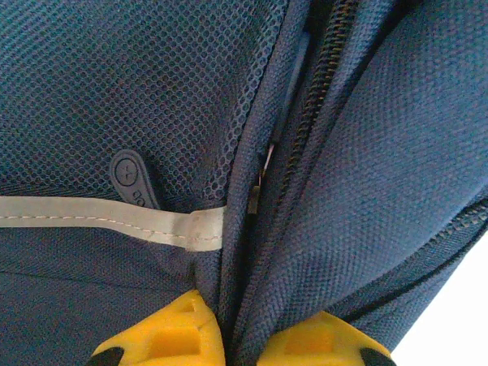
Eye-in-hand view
Camera view: the zipper seen at (309, 105) left or right of the gripper? right
Given the gripper's current pointing direction, how far ahead of the fingertips is the zipper seen at (309, 105)? roughly 0.8 cm
